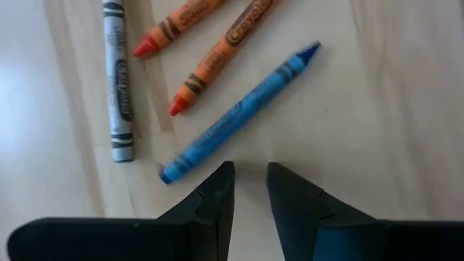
Taking the grey crayon at x=121, y=100 as the reference point, is the blue crayon at x=235, y=118 to the right or to the left in the picture?

Right

one word, left or right: which side of the orange paper-wrapped wax crayon at x=222, y=53 is the grey crayon at x=121, y=100 on in the picture?

Left

In the image, should the blue crayon at x=235, y=118 move up or down to reach the orange paper-wrapped wax crayon at x=222, y=53?

Up

Regarding the picture, is the grey crayon at x=121, y=100 down or up from the orange paper-wrapped wax crayon at x=222, y=53?

Down

